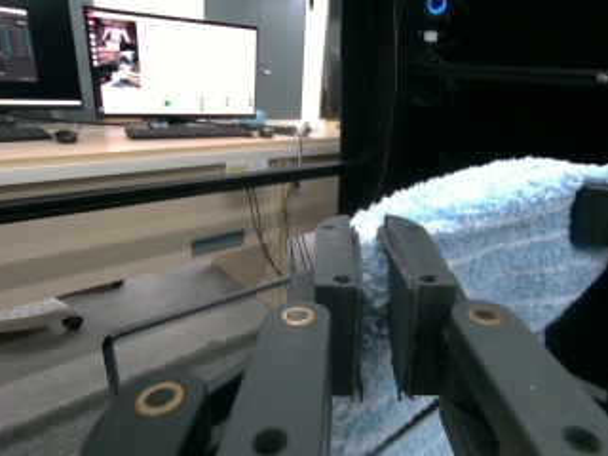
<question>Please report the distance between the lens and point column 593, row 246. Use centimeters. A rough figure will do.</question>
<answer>15</answer>
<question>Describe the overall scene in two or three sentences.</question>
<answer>A dark two-fingered gripper is in the foreground, with a fluffy light blue cloth at its fingertips. Behind it on the left is a desk with monitors, keyboards and mice, and cables hang below the desktop. The area behind the cloth on the right is mostly black.</answer>
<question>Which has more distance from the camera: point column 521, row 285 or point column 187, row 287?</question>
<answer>point column 187, row 287</answer>
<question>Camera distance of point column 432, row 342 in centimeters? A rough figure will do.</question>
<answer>8</answer>
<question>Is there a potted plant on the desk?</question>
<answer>No, none is visible.</answer>
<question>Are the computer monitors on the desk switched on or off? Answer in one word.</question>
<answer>On</answer>
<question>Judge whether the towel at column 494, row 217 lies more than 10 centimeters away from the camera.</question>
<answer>Yep.</answer>
